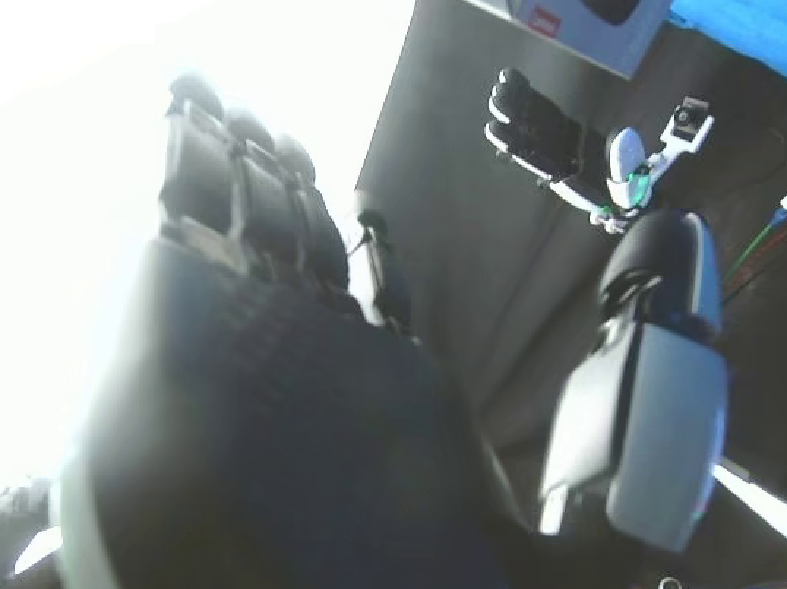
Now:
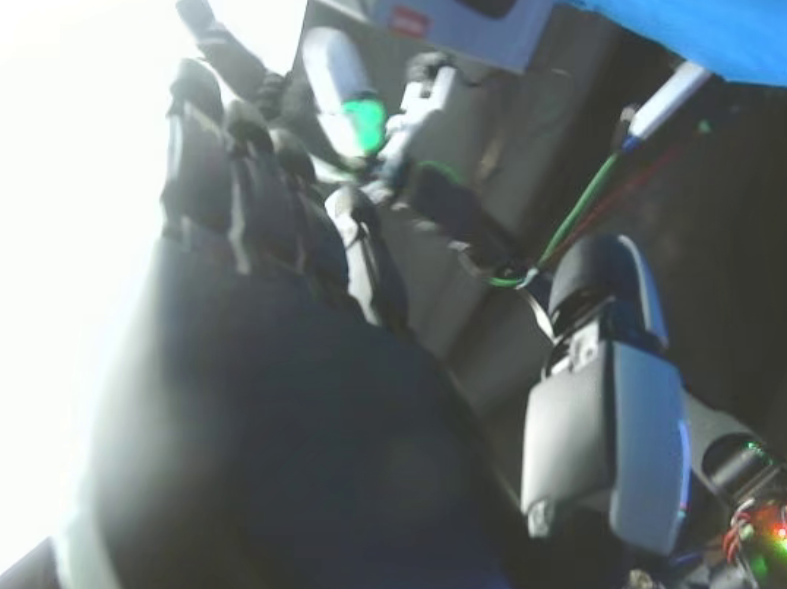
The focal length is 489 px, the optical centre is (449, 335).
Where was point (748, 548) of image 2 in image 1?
out of view
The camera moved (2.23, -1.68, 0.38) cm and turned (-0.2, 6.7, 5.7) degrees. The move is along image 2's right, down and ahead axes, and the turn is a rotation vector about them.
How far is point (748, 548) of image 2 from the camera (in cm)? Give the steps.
Same point in image 1: out of view, so can't triangulate
Estimated depth ~ 55.3 cm
